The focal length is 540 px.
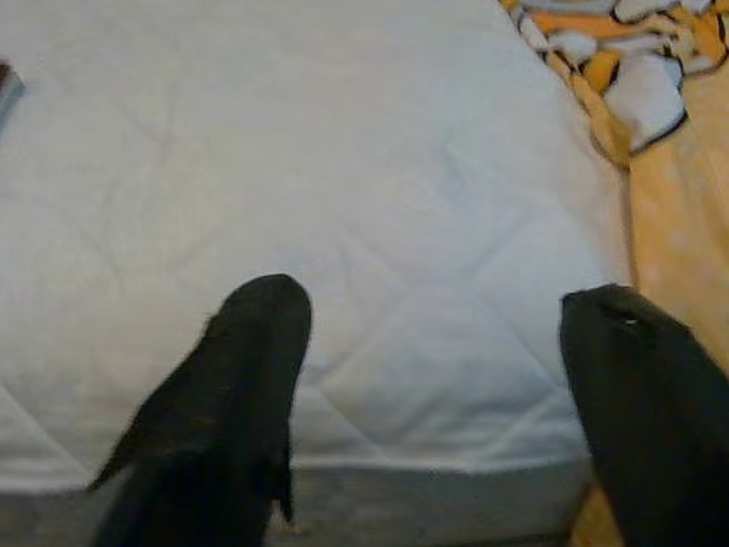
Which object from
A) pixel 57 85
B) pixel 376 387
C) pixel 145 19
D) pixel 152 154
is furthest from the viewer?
pixel 145 19

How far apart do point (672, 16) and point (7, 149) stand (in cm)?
57.2

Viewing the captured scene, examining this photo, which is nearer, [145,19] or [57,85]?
[57,85]

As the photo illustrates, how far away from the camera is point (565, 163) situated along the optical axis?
0.40 meters

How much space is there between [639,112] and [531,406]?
0.700 feet

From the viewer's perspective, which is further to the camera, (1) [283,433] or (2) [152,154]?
(2) [152,154]

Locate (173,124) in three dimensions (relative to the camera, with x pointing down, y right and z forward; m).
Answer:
(-0.121, -0.154, 0.445)

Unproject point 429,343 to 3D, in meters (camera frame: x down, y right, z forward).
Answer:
(0.044, 0.041, 0.338)

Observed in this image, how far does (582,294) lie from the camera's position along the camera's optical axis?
9.6cm

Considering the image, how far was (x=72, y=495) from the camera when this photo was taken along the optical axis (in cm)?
34.9

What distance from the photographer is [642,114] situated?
35.7 cm

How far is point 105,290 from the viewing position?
1.139 feet

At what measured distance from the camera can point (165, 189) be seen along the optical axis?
0.40 m

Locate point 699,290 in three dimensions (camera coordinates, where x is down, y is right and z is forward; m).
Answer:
(0.011, 0.208, 0.326)

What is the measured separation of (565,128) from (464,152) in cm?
9.0

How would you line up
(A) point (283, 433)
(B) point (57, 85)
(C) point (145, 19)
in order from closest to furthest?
1. (A) point (283, 433)
2. (B) point (57, 85)
3. (C) point (145, 19)

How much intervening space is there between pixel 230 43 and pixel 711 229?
448mm

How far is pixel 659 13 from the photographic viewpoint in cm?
48.8

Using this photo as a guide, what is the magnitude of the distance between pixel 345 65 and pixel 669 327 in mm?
474

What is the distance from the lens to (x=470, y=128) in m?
0.43

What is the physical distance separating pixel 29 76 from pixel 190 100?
0.511ft

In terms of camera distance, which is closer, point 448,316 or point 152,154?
point 448,316

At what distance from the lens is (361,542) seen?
18.98 inches
